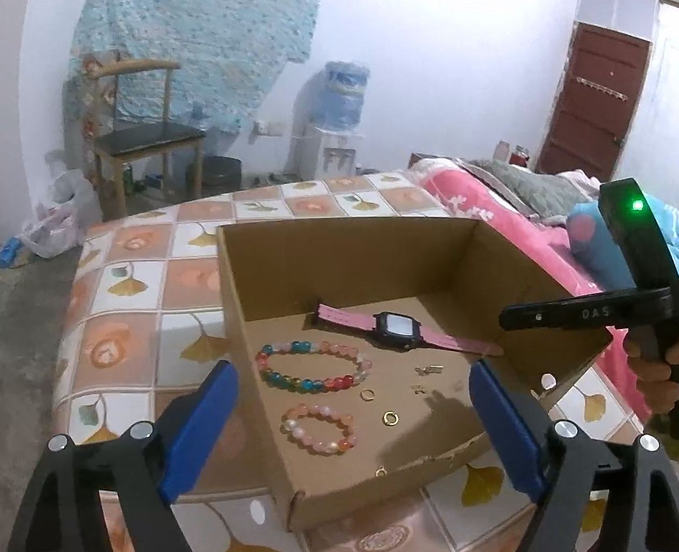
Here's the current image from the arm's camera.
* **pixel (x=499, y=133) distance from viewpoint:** 2.29m.
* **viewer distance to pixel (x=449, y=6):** 1.52m.
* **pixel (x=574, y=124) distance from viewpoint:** 2.12m.
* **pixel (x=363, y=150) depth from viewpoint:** 2.02m.
